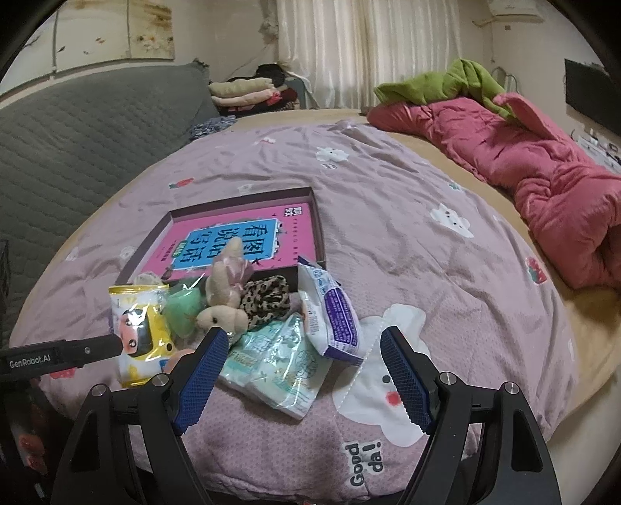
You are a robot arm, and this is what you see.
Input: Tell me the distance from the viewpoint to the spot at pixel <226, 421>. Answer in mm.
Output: 169
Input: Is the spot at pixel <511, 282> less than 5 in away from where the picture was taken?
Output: no
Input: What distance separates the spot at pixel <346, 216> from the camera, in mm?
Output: 382
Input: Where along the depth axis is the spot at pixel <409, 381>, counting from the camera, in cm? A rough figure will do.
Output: 8
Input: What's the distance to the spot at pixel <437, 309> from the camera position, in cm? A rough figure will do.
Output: 23
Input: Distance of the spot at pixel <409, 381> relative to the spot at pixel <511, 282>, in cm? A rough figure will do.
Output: 30
